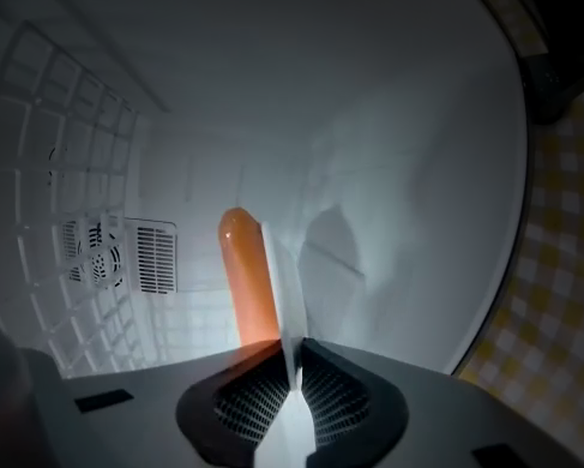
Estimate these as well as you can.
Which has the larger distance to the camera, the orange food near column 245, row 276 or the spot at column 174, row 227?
spot at column 174, row 227
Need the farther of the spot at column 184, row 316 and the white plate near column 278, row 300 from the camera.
spot at column 184, row 316
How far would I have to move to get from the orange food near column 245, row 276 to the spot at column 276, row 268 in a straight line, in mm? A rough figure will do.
23
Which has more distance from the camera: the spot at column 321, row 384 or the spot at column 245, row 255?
spot at column 245, row 255
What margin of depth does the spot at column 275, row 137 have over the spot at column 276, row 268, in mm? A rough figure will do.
91
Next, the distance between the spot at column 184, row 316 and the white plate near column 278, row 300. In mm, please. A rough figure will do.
185
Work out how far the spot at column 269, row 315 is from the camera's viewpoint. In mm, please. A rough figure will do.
103
